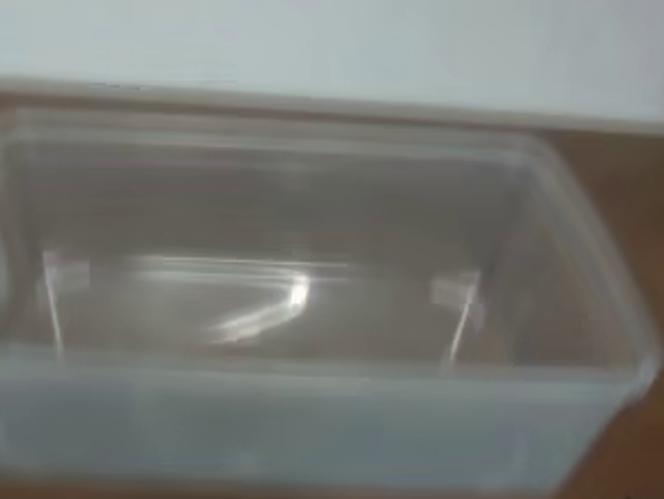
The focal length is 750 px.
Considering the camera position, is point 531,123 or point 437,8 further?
point 531,123

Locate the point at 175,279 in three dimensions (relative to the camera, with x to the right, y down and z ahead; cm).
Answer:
(-10.0, 1.9, 46.5)

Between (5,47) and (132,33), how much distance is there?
0.111 meters

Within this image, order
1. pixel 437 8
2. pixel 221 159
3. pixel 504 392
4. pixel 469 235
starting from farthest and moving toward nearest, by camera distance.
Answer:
1. pixel 437 8
2. pixel 469 235
3. pixel 221 159
4. pixel 504 392

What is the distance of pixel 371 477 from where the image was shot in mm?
355

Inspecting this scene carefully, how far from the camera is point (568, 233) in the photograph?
0.390 m

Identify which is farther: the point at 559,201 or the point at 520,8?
the point at 520,8

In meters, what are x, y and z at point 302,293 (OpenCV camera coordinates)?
(-0.020, 0.028, 0.470)

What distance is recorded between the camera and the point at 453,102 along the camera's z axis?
678 mm

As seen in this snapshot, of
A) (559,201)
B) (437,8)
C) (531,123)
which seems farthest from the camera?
(531,123)

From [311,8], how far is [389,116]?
115 mm

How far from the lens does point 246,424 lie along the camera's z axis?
1.027 ft

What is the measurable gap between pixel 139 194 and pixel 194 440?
0.179 m

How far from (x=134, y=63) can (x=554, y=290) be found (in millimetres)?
409

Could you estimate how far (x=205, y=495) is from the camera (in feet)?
1.147

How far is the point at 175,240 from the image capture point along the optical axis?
0.469 meters

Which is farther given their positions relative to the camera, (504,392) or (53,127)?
(53,127)

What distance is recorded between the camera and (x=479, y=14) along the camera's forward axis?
0.627m

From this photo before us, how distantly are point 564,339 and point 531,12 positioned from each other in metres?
0.340

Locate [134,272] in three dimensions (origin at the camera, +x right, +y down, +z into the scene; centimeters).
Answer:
(-12.7, 1.5, 46.6)

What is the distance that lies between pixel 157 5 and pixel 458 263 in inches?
12.67

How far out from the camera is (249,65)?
2.106ft

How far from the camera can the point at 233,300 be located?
0.456 metres
